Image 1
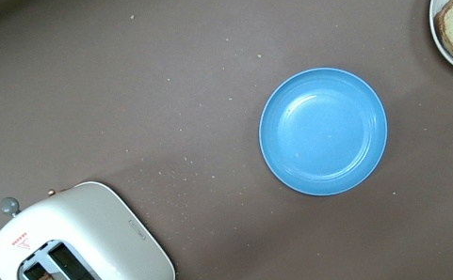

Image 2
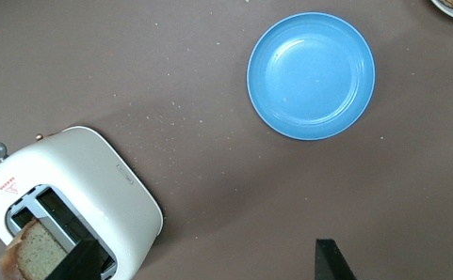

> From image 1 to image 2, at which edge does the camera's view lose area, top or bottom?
Top
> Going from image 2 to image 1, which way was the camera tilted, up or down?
Up
